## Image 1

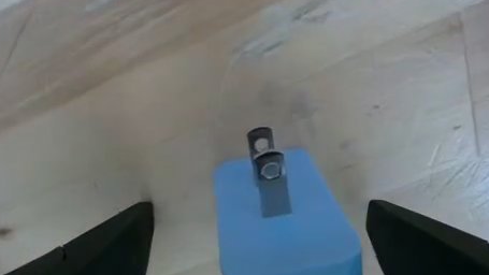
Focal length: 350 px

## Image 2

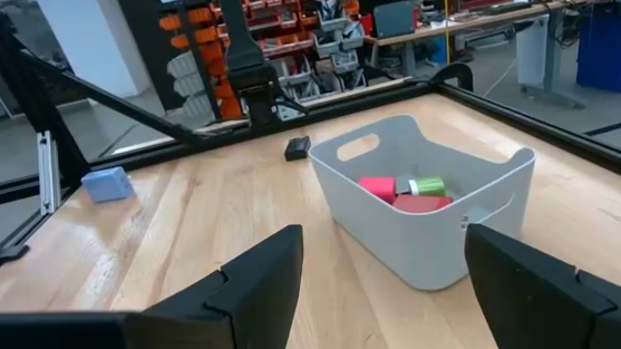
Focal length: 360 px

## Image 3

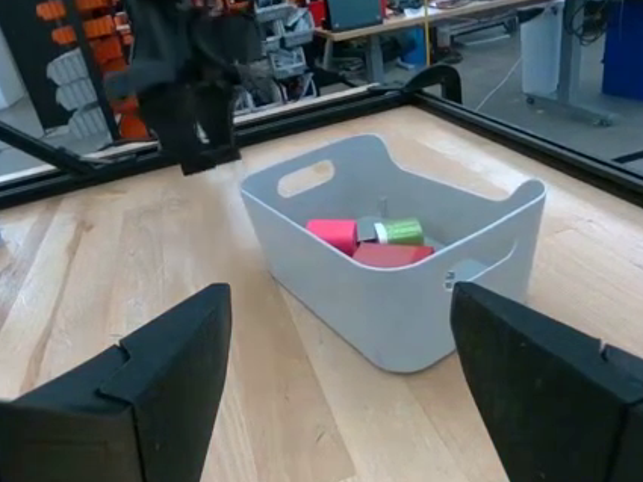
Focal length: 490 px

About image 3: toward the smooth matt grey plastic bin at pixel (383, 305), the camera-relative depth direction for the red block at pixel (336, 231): closer
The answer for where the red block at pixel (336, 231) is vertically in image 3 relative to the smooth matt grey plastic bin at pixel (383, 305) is up.
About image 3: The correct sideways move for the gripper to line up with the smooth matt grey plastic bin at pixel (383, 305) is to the right.
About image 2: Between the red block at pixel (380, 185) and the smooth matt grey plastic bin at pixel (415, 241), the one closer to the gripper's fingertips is the smooth matt grey plastic bin.
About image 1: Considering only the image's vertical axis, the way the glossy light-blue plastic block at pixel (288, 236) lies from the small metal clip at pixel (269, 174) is down.
